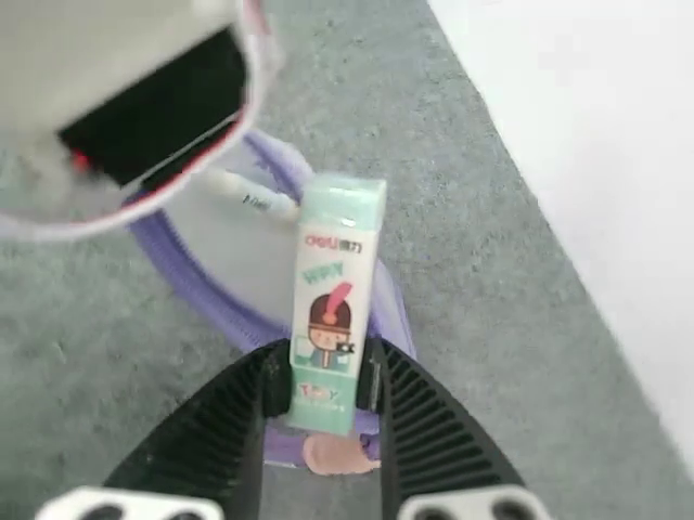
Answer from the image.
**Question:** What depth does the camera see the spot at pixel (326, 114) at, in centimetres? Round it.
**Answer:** Close to 38 centimetres.

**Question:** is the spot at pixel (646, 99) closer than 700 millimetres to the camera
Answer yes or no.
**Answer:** yes

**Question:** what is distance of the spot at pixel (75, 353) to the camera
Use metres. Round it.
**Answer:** 0.26 metres or so.

